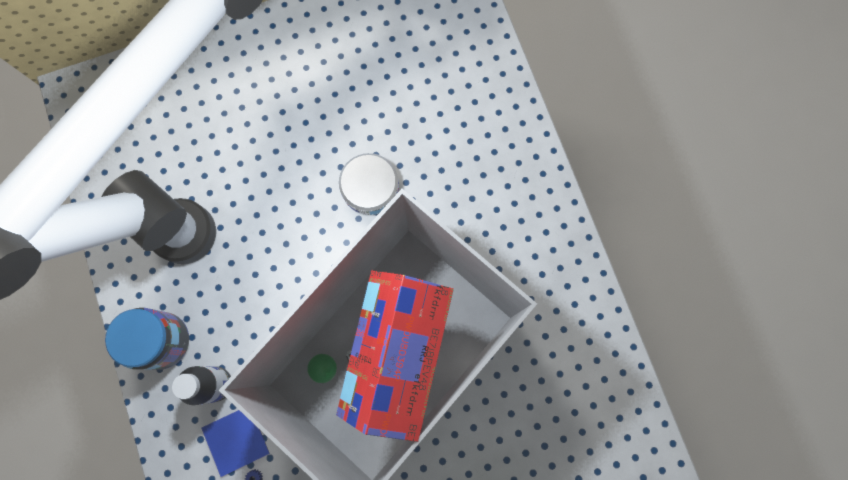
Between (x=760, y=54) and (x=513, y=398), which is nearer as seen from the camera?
(x=513, y=398)

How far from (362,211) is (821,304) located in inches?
47.56

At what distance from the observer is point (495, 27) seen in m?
1.06

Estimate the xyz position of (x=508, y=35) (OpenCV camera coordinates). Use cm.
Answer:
(12.9, -31.3, 106.1)

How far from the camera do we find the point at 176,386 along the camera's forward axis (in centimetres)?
85.1

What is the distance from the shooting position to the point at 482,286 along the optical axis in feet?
3.04

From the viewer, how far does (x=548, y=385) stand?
3.167 ft

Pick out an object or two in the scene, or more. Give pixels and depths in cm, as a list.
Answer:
- box (394, 356): 72.5 cm
- ball (322, 368): 93.2 cm

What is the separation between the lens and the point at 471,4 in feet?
3.51

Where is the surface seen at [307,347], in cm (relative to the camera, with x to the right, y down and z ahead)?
(-16.4, 15.1, 97.6)

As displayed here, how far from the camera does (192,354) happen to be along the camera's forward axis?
97.9cm

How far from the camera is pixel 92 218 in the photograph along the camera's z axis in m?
0.76

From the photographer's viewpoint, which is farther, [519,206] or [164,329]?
[519,206]

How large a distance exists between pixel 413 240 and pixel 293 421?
0.984 feet

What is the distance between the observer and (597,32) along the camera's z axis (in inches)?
68.82

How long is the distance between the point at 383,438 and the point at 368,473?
0.165 feet

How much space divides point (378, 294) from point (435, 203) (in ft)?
0.91

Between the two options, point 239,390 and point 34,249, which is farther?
point 239,390
